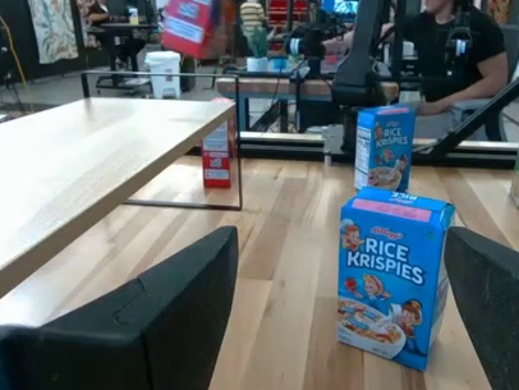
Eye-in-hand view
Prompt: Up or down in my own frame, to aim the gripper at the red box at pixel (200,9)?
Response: To aim directly at the red box at pixel (200,9), the end effector must shift, in its own frame, up.

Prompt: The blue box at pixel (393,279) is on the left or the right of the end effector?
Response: From what I can see, right.

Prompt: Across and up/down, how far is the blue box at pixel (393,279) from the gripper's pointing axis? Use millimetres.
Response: It's 49 mm to the right and 115 mm down.

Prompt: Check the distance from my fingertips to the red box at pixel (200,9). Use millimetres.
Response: approx 344 mm

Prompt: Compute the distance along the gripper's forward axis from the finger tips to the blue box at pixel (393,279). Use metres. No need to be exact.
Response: About 0.15 m along the axis.

